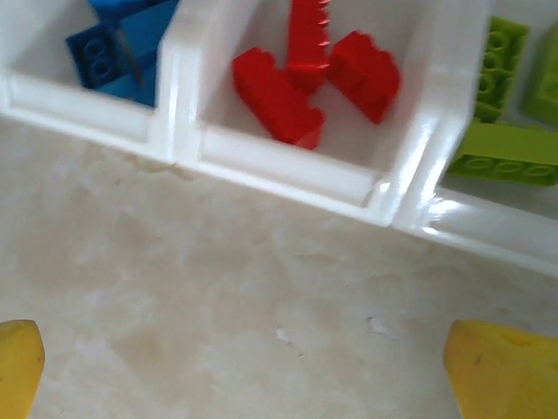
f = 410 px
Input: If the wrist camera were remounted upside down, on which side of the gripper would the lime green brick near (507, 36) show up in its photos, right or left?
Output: left
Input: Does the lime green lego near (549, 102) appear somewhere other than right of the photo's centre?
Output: no
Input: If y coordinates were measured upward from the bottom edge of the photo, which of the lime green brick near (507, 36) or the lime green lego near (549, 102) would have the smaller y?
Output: the lime green lego
